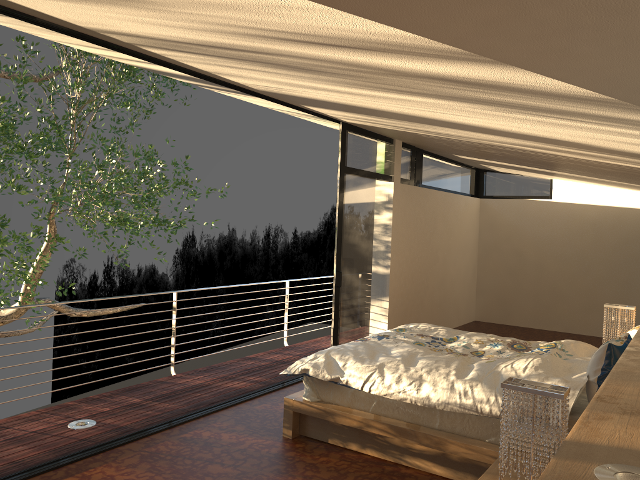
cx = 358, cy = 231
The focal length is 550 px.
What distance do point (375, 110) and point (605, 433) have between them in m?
3.26

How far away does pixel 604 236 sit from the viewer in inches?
313

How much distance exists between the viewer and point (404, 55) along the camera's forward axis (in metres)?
2.34

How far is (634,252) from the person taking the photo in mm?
7742

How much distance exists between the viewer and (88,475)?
307 centimetres

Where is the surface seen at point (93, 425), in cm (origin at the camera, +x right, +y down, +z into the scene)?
(-182, 132, 378)

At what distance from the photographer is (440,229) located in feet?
24.9

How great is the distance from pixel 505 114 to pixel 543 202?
544 cm

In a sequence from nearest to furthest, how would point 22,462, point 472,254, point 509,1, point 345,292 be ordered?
point 509,1
point 22,462
point 345,292
point 472,254

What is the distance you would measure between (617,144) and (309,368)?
257cm

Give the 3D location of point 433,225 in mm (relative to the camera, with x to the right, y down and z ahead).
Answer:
(1001, -86, 7397)

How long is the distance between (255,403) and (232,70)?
8.40 ft

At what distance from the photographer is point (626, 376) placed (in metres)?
1.91

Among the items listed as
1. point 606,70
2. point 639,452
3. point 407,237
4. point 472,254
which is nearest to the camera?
point 639,452

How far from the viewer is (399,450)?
11.1ft

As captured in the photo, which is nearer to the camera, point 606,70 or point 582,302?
point 606,70

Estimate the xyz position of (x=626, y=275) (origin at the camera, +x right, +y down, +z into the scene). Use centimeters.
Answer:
(378, 62, 779)

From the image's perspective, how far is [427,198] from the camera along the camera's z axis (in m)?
7.19

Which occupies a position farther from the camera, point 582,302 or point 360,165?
point 582,302

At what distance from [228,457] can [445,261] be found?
16.2 ft

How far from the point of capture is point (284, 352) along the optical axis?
6.14m

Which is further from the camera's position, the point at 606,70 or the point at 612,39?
the point at 606,70

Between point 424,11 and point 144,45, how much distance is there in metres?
2.05
